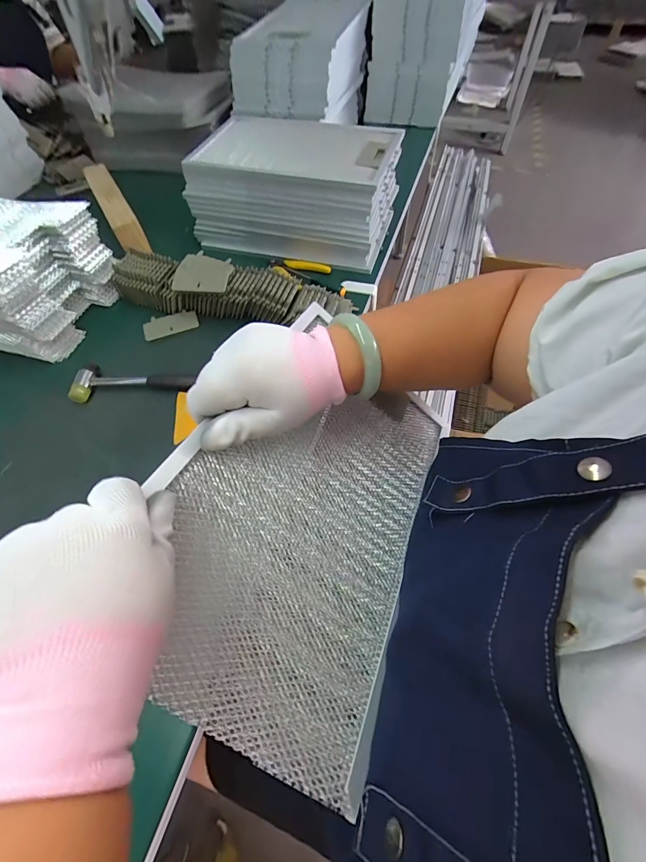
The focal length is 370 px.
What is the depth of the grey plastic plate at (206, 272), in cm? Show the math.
Opposite edges: (174, 272), (232, 272)
Real size ~ 9.0 cm
Size in pixels = 232 - 174 = 58 px
Distance from the camera = focal length * real size / size in pixels = 370 * 9.0 / 58 = 57.4 cm
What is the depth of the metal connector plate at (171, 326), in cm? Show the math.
Opposite edges: (143, 332), (197, 316)
Real size ~ 9.1 cm
Size in pixels = sqrt((197 - 143)**2 + (332 - 316)**2) = 56 px
Distance from the camera = focal length * real size / size in pixels = 370 * 9.1 / 56 = 60.1 cm
